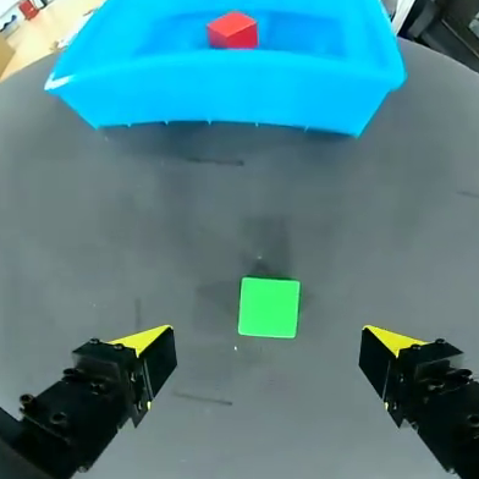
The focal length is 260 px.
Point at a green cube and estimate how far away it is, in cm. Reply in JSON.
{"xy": [268, 308], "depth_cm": 12.2}
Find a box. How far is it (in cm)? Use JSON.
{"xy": [224, 76], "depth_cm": 11.5}
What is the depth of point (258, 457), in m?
0.134
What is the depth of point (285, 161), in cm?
16.2
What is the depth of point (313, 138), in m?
0.165
